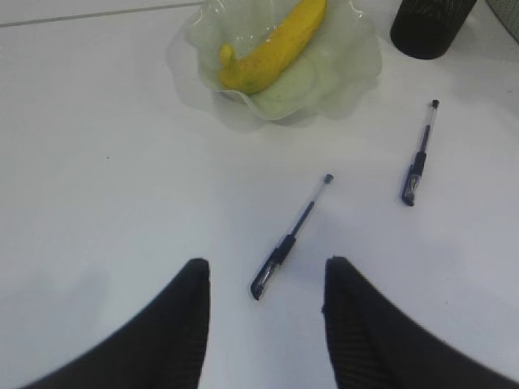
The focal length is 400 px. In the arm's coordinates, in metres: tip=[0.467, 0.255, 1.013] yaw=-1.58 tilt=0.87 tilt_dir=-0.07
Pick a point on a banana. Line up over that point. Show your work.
Banana: pixel (249, 74)
Where the gripper would land: (239, 358)
Error right in the image ≈ -0.002 m
Error up in the image ≈ 0.274 m
Image right, in the arm's axes = (cos(yaw), sin(yaw)) = (cos(-1.58), sin(-1.58)) = (-0.009, -1.000)
Image up, in the arm's axes = (-sin(yaw), cos(yaw)) = (1.000, -0.009)
Move = error right × image right + error up × image up = -0.002 × (-0.009, -1.000) + 0.274 × (1.000, -0.009) = (0.274, 0.000) m
New position = tip + move = (0.467, 0.255) + (0.274, 0.000) = (0.741, 0.255) m
Length of the move = √(0.274² + 0.000²) = 0.274 m
Already lined up (within 0.02 m)? 0.274 ≥ 0.02, so no
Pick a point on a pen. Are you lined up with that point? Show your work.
Pen: pixel (417, 168)
Where the gripper would land: (239, 358)
Error right in the image ≈ 0.181 m
Error up in the image ≈ 0.189 m
Image right, in the arm's axes = (cos(yaw), sin(yaw)) = (cos(-1.58), sin(-1.58)) = (-0.009, -1.000)
Image up, in the arm's axes = (-sin(yaw), cos(yaw)) = (1.000, -0.009)
Move = error right × image right + error up × image up = 0.181 × (-0.009, -1.000) + 0.189 × (1.000, -0.009) = (0.187, -0.183) m
New position = tip + move = (0.467, 0.255) + (0.187, -0.183) = (0.654, 0.072) m
Length of the move = √(0.187² + (-0.183)²) = 0.262 m
Lined up (within 0.02 m)? 0.262 ≥ 0.02, so no
